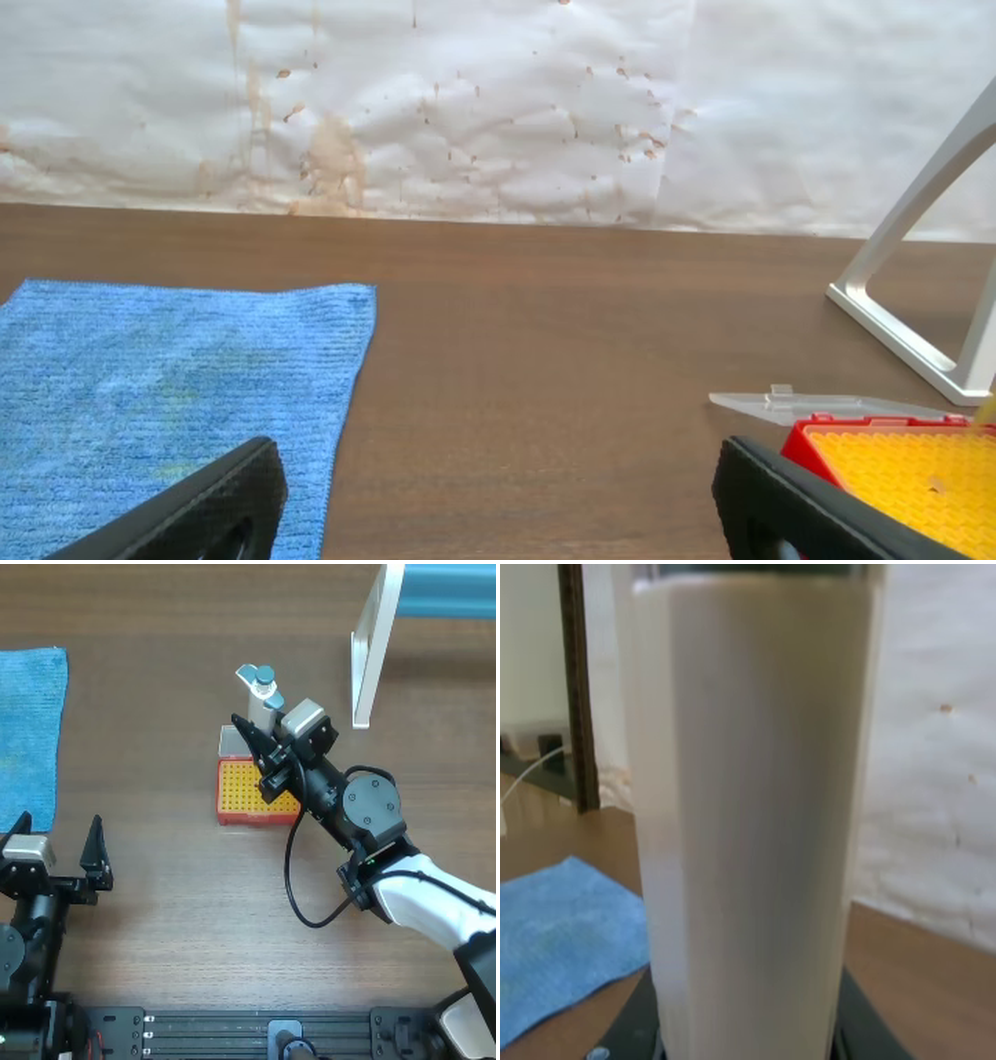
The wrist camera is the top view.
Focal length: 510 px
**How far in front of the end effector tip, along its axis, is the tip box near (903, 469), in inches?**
4.9 inches.

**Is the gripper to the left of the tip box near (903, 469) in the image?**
Yes.

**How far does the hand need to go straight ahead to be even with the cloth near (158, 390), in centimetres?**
17.8 centimetres.

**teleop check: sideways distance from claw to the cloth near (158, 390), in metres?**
Left: 0.230 metres.

